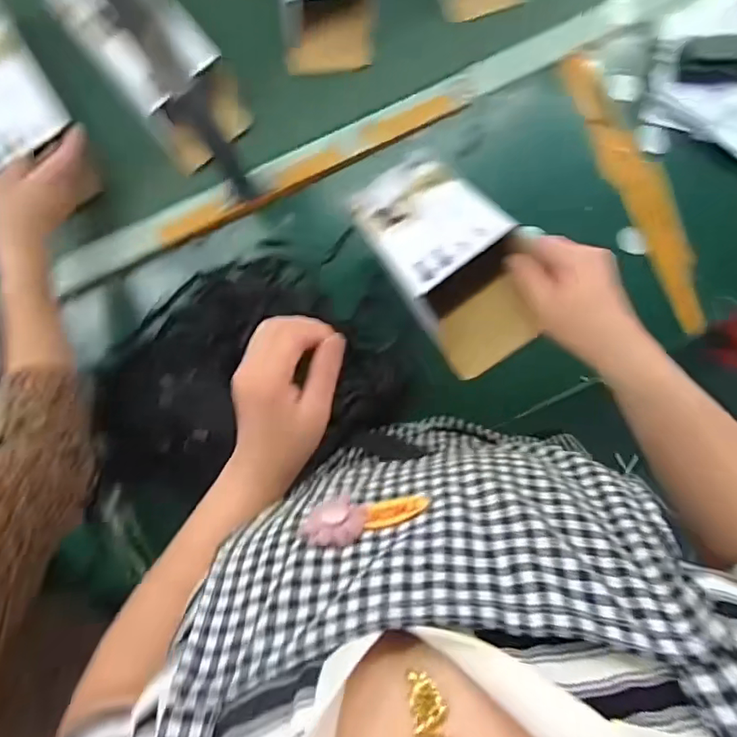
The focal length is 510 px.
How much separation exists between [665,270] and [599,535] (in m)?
0.56

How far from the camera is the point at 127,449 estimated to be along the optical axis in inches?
26.49

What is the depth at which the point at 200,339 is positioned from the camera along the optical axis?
26.14 inches

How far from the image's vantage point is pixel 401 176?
0.54 m

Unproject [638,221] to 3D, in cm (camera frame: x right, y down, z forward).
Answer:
(35.2, -19.2, 66.8)

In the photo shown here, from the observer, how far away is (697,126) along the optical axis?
0.68 metres

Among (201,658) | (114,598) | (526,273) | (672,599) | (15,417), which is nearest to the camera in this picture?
(672,599)

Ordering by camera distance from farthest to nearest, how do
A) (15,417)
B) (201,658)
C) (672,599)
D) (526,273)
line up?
(15,417), (526,273), (201,658), (672,599)

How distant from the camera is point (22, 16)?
61.4 cm

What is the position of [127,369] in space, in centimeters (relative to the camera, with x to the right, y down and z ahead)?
(-32.1, 0.1, 68.5)

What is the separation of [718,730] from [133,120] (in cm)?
77.2

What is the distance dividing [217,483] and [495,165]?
576 mm

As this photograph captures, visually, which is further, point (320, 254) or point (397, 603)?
point (320, 254)

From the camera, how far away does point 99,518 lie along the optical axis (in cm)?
68.1

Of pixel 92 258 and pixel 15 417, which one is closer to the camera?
pixel 15 417

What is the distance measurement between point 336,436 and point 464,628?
0.45 metres

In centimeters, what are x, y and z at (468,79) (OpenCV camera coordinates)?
(13.3, -38.3, 68.0)

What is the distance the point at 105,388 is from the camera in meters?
0.69

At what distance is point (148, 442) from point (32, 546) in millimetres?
199

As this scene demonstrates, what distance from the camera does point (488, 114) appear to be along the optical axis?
691mm

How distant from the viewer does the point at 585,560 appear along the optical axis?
0.23m

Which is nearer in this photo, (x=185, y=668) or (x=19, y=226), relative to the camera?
(x=185, y=668)

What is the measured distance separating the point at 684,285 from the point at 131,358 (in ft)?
2.43
